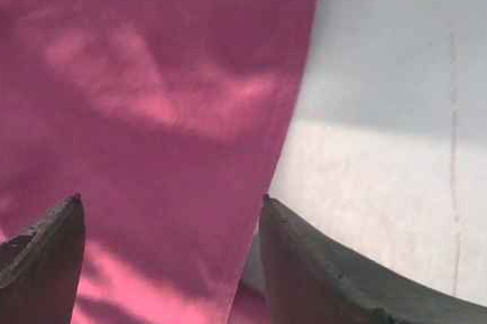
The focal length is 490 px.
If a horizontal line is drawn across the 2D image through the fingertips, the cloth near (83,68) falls above it.
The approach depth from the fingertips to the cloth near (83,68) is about 3 inches.
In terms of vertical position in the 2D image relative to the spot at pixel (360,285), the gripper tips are further up.
